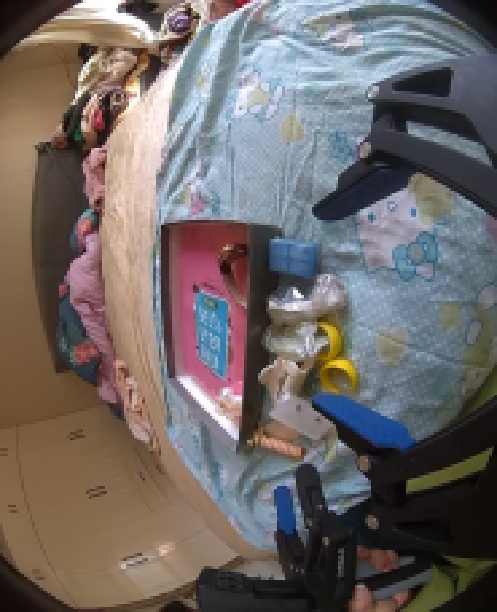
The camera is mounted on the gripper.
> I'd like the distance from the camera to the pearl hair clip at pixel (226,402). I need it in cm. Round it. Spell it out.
thirty centimetres
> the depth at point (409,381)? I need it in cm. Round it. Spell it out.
fifteen centimetres
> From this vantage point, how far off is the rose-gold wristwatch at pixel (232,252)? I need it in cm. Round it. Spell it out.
twenty-four centimetres
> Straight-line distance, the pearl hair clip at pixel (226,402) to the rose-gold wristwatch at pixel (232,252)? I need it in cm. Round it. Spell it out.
twenty centimetres
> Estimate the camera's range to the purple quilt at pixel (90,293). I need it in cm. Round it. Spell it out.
one hundred twenty-four centimetres
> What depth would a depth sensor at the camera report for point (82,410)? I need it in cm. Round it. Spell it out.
two hundred twenty centimetres
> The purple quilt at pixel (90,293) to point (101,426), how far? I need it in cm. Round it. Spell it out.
one hundred eighty-eight centimetres
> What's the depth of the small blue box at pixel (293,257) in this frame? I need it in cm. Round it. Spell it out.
twenty centimetres
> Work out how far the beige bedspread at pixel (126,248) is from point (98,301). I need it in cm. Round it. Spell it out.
eighty-five centimetres
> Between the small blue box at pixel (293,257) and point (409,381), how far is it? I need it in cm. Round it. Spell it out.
fifteen centimetres
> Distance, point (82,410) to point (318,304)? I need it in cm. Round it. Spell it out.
three hundred twenty-six centimetres
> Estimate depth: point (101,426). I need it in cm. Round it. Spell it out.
two hundred eleven centimetres
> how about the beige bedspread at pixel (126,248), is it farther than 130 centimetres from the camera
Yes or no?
no
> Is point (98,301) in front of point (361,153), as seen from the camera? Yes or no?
no
